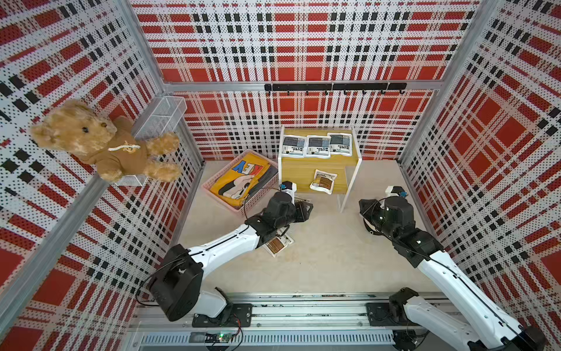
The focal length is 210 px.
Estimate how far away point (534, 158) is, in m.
0.595
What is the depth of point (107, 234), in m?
0.649
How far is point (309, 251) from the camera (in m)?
0.902
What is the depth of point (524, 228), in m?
0.623
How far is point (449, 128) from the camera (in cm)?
91.7
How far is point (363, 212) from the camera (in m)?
0.660
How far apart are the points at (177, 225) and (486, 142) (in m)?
1.309
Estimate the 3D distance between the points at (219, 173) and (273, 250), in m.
0.483
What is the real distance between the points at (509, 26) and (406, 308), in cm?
91.7
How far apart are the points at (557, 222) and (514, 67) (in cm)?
46.0
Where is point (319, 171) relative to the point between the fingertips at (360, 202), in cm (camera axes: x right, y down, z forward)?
-12.6, -12.0, 19.3
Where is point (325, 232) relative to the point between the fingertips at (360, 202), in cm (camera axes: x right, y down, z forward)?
-9.8, 15.4, 19.5
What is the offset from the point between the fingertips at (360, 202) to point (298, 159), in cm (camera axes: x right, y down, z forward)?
-22.4, -15.6, 1.9
